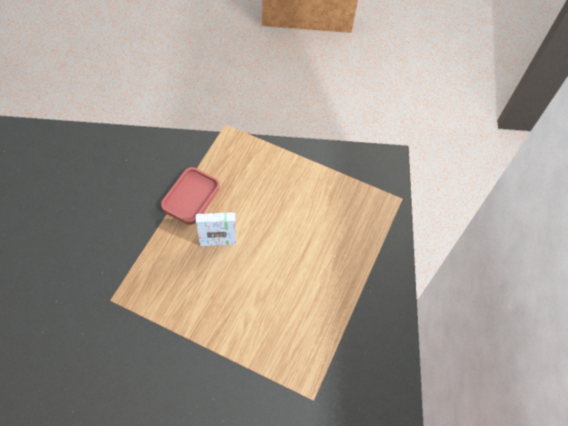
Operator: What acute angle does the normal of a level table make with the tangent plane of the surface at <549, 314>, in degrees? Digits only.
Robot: 0
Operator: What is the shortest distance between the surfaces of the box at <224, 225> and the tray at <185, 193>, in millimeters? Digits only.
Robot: 29
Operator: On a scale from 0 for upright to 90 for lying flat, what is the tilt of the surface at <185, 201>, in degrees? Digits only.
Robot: 90
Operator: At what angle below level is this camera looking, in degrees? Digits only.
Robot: 61
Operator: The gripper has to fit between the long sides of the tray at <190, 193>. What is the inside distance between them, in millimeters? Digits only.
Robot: 58
